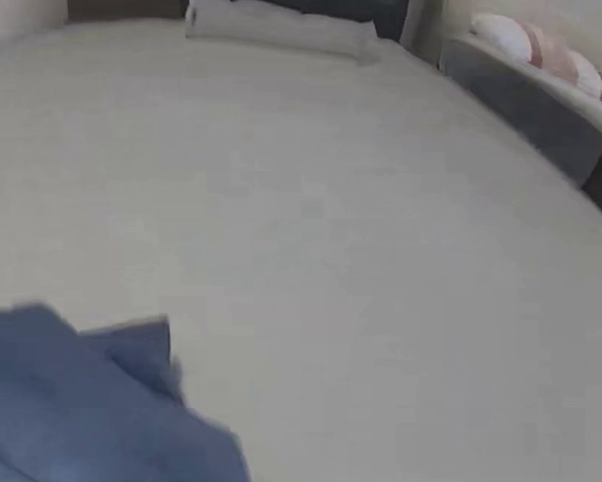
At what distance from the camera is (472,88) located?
2.027 metres

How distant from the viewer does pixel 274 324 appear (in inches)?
7.12

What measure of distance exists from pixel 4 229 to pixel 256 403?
17.5 centimetres

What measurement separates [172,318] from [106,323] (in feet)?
0.094

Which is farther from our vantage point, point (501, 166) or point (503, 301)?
point (501, 166)

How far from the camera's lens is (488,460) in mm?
150

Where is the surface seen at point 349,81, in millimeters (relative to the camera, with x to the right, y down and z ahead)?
(69, -210, 540)

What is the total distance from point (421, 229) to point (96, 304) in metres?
0.202

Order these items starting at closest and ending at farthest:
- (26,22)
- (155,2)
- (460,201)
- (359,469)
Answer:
(359,469) < (460,201) < (155,2) < (26,22)

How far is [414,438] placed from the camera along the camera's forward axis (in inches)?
5.93

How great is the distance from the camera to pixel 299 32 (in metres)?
0.642

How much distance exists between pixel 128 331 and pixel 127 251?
57 millimetres

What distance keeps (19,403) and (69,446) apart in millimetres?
33

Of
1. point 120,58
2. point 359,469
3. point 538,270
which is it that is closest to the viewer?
point 359,469

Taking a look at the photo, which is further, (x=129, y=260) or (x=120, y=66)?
(x=120, y=66)

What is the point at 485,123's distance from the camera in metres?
0.554

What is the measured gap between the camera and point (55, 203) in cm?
22.5

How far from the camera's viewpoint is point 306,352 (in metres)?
0.173

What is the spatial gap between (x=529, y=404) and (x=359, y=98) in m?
0.389

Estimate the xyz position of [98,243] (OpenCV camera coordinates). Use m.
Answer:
(-0.103, -0.002, 0.201)

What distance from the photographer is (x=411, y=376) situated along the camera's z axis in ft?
0.576

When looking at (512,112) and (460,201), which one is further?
(512,112)

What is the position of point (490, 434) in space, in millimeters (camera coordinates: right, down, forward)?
(86, 76, 160)
